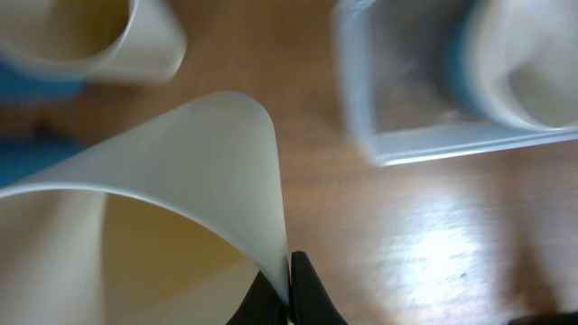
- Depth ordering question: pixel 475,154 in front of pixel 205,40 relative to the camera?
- nope
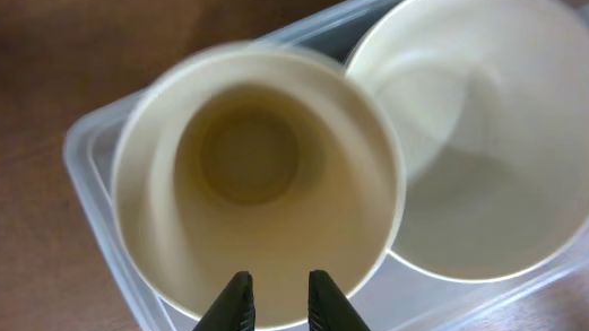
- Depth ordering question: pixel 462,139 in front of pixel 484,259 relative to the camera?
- nope
